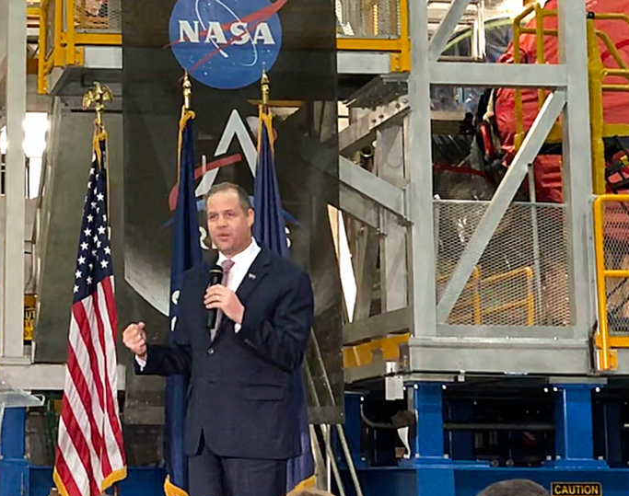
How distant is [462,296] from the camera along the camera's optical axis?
44.3 ft

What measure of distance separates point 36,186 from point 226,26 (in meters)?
13.9

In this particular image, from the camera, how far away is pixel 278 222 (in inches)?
492

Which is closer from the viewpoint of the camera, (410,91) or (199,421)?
(199,421)

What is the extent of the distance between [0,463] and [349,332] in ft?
11.7

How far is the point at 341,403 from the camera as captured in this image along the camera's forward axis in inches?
500

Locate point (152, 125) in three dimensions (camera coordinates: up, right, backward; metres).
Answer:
(1.02, -1.36, -13.01)

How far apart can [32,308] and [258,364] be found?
23.2ft

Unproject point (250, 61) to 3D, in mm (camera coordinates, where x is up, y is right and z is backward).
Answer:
(1590, -548, -13216)

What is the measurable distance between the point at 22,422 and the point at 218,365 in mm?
3245

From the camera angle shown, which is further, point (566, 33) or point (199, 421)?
point (566, 33)

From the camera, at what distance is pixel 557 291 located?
1354 centimetres

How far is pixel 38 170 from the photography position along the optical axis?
2659 centimetres

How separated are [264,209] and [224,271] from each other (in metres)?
1.48

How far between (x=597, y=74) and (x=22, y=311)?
5.59m

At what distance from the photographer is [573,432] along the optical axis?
521 inches

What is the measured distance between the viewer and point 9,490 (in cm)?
1365

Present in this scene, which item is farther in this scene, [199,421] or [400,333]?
[400,333]

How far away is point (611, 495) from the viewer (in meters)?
13.4

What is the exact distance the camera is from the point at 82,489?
12688 mm

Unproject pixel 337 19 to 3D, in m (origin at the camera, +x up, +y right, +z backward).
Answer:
(2.07, 0.21, -14.10)
